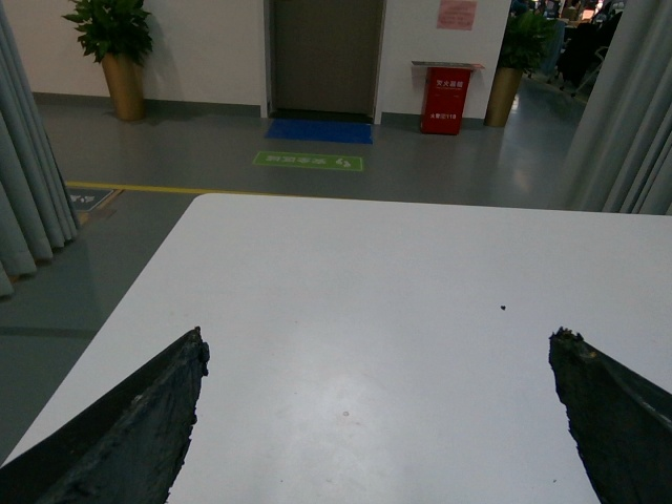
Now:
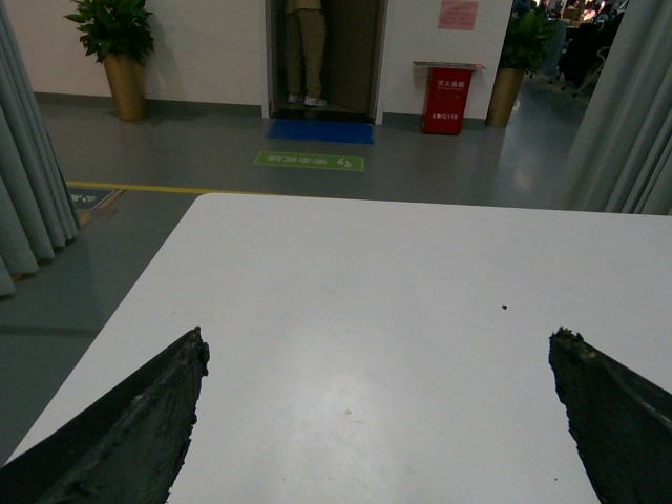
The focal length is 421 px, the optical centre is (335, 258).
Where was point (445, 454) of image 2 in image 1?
[444, 455]
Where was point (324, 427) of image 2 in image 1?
[323, 429]
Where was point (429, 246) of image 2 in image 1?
[428, 246]
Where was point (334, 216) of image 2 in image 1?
[332, 217]
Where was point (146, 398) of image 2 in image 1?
on the gripper
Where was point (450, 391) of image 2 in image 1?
[449, 391]
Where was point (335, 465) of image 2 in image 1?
[333, 467]
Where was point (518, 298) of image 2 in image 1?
[516, 299]
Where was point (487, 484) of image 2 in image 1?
[486, 485]
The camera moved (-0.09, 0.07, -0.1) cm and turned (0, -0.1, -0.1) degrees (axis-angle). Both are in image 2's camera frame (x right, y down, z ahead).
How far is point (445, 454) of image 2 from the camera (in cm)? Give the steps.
Match in image 1: (444, 455)
Lens distortion: small
Corrected for the turn = (444, 455) rotated by (0, 0.1, 0.1) degrees = (444, 455)
Disparity in x = 444 − 445 = -1 px, too small to triangulate
Estimated depth ≈ 31.6 cm
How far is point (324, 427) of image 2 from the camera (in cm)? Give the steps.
Match in image 1: (323, 429)
Lens distortion: small
Corrected for the turn = (323, 429) rotated by (0, 0.1, 0.1) degrees = (323, 429)
Disparity in y = 429 − 427 = 2 px, too small to triangulate
Estimated depth ≈ 33.1 cm
